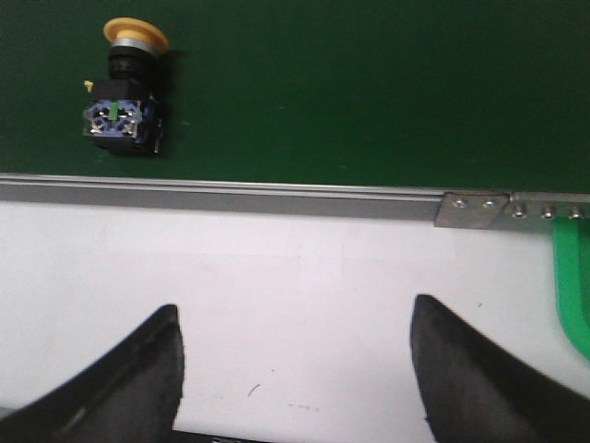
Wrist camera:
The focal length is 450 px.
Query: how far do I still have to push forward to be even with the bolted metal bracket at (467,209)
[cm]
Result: 15.5 cm
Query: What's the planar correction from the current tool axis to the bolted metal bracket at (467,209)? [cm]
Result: 9.9 cm to the right, then 2.3 cm down
